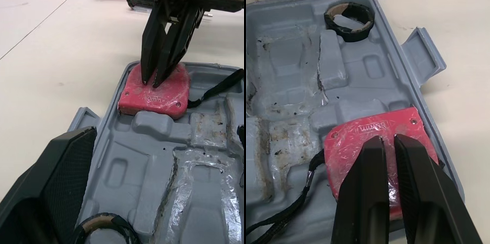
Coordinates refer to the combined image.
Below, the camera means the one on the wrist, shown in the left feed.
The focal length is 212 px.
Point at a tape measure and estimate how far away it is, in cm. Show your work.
Location: (154, 96)
Edges: (125, 85), (189, 92)
Span in the image = √((189 − 125)² + (92 − 85)²) = 64 px
Actual span ≈ 5.9 cm
Distance = focal length × actual span / span in the image = 212 × 5.9 / 64 = 19.5 cm
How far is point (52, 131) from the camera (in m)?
0.206
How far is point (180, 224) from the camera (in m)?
0.133
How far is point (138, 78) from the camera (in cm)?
20.2
